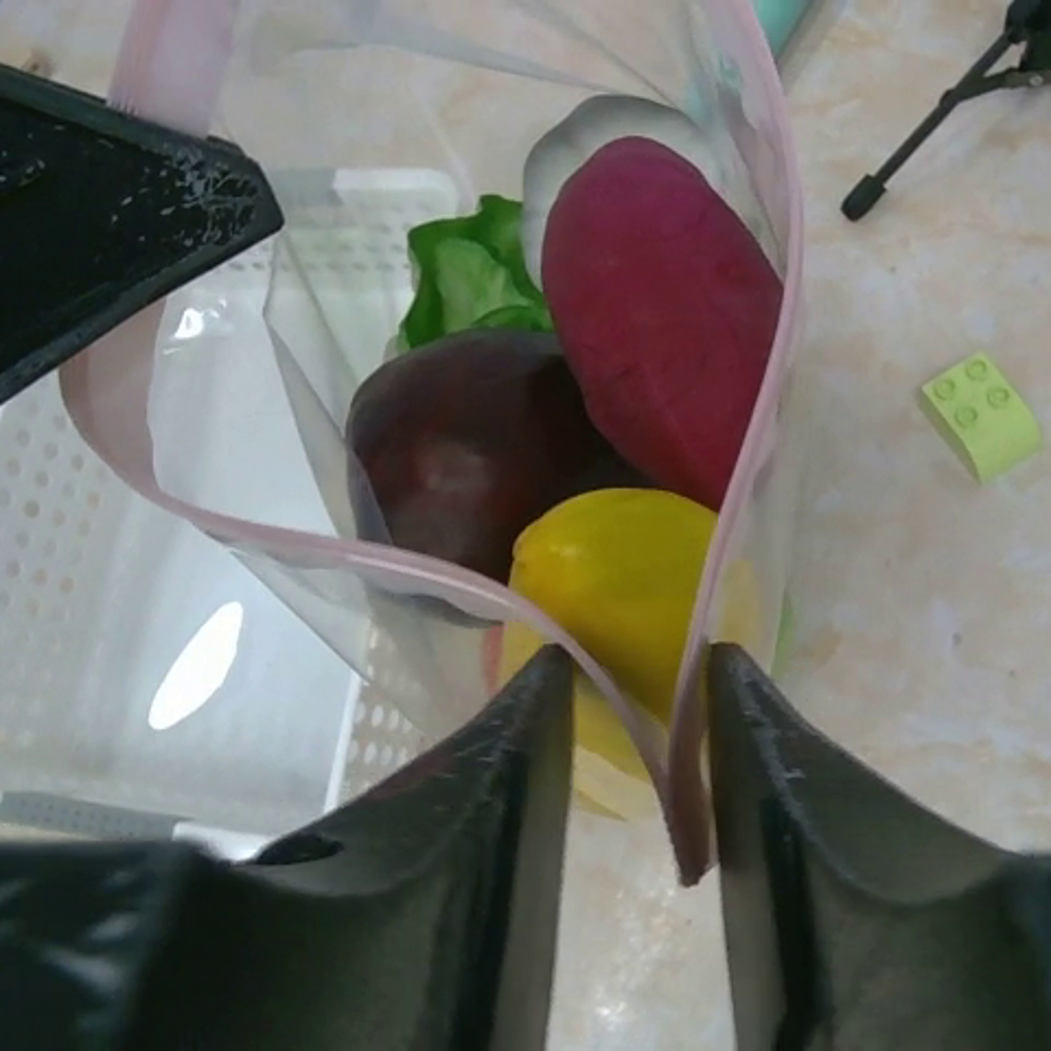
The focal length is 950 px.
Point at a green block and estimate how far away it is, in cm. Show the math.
Position in the image: (979, 417)
Opposite edges: (946, 369), (1017, 463)
Size in the image = sqrt((1017 - 946)^2 + (463 - 369)^2) = 118 px
True size: about 5.1 cm
Depth = focal length * true size / size in the image = 950 * 5.1 / 118 = 41.1 cm
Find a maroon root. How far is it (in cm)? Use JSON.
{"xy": [662, 307], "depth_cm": 18.0}
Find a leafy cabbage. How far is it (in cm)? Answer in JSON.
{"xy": [471, 274], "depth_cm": 25.1}
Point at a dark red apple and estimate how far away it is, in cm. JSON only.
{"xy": [471, 439], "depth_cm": 18.9}
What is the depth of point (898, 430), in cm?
43.3
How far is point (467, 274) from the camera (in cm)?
25.2
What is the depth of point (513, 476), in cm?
18.8
